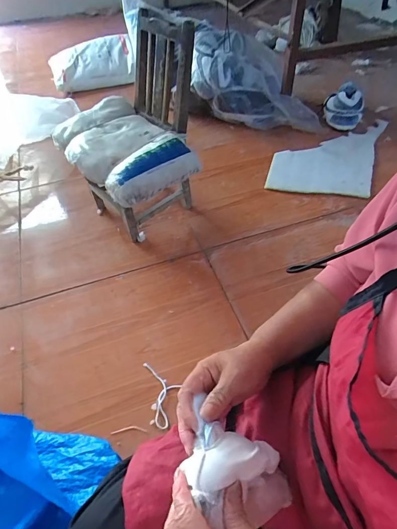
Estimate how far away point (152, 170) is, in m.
0.950
